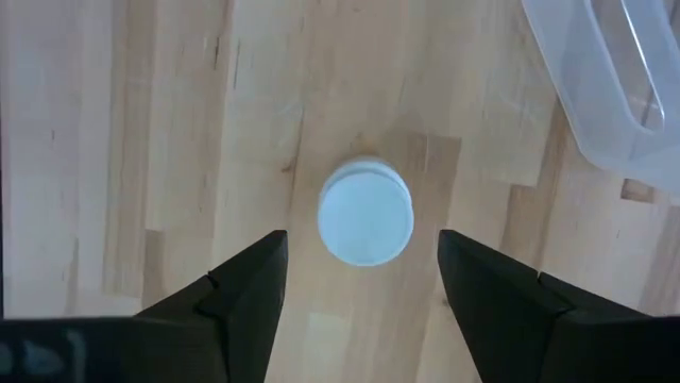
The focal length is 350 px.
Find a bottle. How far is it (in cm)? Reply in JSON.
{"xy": [367, 211], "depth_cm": 12.8}
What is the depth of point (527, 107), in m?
0.18
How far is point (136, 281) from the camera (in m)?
0.22
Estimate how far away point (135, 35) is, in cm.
19.8
